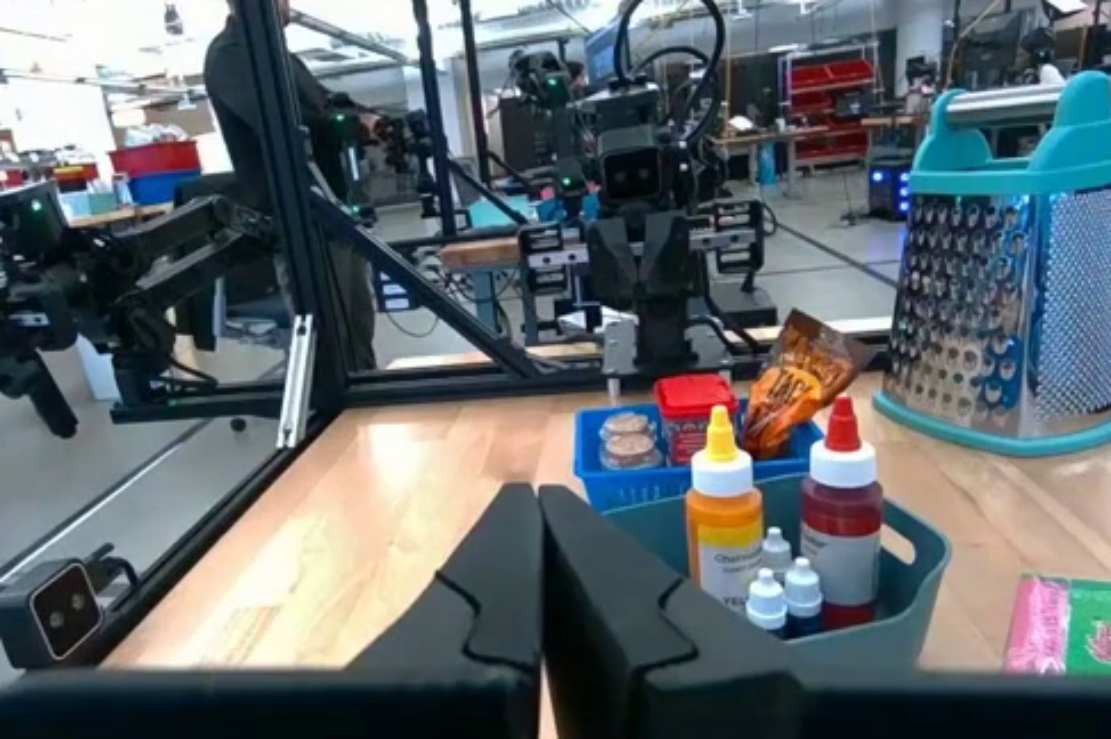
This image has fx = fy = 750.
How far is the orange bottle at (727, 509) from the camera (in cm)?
33.9
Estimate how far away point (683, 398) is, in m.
0.470
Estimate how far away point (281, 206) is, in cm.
75.5
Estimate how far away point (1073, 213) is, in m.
0.476
